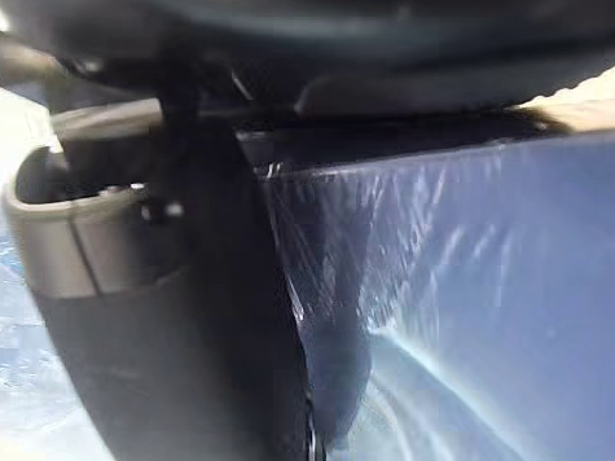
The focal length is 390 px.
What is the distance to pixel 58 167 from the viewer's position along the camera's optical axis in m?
0.053

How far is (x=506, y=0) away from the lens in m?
0.047

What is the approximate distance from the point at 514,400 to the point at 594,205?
0.045 metres

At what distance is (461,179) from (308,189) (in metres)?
0.028

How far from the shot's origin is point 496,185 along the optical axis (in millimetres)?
67

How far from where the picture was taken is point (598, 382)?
7.9cm

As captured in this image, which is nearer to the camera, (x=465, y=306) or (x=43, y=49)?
(x=43, y=49)

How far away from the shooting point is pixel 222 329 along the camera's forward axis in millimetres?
60

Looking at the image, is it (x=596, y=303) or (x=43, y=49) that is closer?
(x=43, y=49)

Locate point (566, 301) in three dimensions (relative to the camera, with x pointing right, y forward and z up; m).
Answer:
(0.050, 0.072, -0.014)

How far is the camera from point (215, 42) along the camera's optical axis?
55 mm

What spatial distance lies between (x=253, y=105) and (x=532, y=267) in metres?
0.058

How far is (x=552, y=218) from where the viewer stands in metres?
0.077

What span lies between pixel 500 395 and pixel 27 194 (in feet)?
0.302

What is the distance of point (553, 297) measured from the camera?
73 mm

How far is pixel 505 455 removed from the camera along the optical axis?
90 millimetres

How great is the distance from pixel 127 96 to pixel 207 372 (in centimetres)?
4.3

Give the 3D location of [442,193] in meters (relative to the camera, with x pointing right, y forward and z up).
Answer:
(0.024, 0.069, 0.007)

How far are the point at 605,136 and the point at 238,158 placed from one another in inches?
2.41

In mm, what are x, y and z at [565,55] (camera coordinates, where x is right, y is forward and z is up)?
(36, 54, 24)

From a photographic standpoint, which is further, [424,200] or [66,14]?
[424,200]
